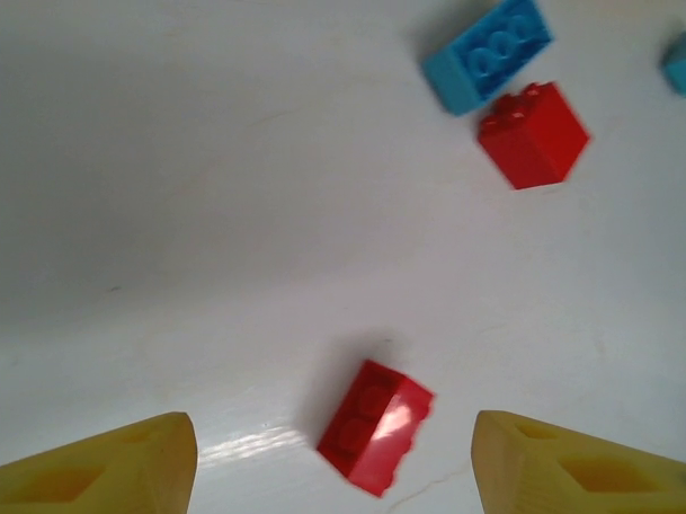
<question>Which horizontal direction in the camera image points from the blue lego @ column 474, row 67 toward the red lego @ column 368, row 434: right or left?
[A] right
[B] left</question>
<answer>[B]</answer>
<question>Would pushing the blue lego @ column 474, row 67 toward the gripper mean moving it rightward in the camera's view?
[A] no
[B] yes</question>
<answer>[A]</answer>
